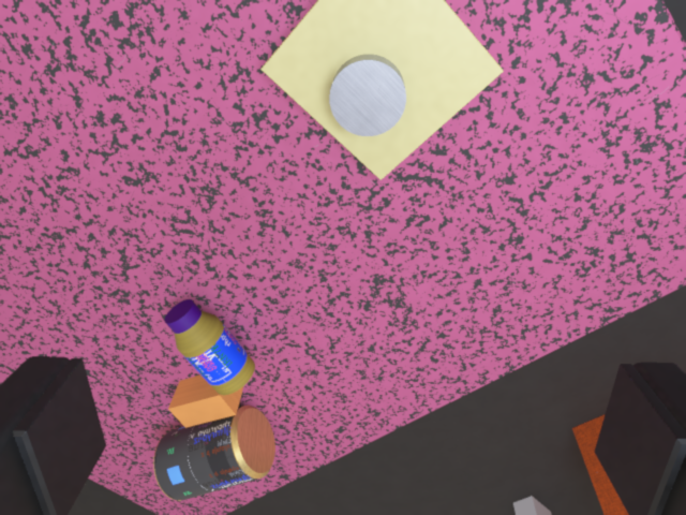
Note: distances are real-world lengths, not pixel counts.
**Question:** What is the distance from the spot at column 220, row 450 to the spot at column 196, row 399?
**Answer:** ~5.5 centimeters

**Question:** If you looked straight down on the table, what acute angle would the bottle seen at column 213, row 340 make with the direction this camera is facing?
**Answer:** ~31 deg

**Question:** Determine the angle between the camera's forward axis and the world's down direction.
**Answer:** ~35 deg

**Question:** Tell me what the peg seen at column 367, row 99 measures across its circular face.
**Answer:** ~5.0 centimeters

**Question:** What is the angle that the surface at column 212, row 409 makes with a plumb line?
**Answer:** ~90 deg

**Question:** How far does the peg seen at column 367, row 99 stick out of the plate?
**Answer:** ~1.5 centimeters

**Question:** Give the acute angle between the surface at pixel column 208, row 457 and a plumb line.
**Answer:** ~46 deg

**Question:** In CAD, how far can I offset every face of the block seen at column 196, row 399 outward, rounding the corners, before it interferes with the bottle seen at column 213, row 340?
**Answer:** ~0.4 centimeters

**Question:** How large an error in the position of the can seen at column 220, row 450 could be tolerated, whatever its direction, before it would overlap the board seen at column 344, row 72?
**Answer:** ~29.2 centimeters

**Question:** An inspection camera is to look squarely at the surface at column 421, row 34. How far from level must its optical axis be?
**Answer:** ~90 deg

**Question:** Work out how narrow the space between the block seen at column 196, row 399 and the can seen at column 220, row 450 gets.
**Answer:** ~0.6 centimeters

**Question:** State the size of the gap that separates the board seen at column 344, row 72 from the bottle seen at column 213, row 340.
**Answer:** ~19.8 centimeters

